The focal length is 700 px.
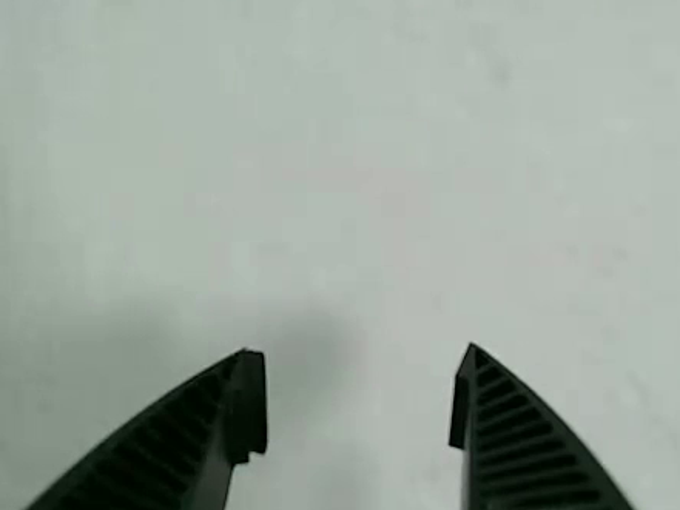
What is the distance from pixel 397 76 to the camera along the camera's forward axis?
6.97 inches

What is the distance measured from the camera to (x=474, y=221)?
172 millimetres

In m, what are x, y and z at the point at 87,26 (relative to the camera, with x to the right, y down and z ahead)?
(-0.065, -0.059, 0.177)

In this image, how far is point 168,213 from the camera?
0.558 ft

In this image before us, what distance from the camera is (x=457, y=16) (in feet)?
0.59

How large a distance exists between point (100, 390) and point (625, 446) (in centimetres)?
12.3

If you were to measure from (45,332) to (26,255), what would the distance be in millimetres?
20

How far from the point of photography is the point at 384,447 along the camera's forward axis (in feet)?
0.54

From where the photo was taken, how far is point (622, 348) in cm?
17.1

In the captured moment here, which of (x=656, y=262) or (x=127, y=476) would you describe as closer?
(x=127, y=476)

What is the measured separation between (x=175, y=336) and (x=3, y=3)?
0.324 ft

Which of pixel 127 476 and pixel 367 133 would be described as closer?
pixel 127 476

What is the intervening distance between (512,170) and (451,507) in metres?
0.08

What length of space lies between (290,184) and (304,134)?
13 mm

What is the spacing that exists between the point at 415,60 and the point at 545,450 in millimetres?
109

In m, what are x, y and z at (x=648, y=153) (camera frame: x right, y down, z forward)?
(0.075, -0.025, 0.177)

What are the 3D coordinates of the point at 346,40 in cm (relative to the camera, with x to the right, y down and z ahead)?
(0.1, -5.4, 17.8)

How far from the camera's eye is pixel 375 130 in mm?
175

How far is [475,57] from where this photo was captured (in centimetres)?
17.8

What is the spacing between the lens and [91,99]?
0.573ft
